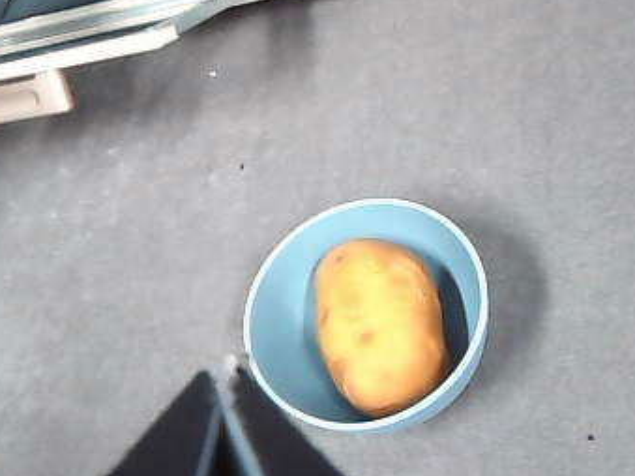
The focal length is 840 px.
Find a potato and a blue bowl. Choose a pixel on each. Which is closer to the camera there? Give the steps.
Potato: pixel (383, 342), depth ≈ 38.7 cm
Blue bowl: pixel (291, 373), depth ≈ 43.0 cm
Compare the depths: 38.7 < 43.0
Closer to the camera: potato
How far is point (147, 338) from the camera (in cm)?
52.3
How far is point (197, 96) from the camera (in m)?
0.61
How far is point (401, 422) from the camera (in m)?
0.38
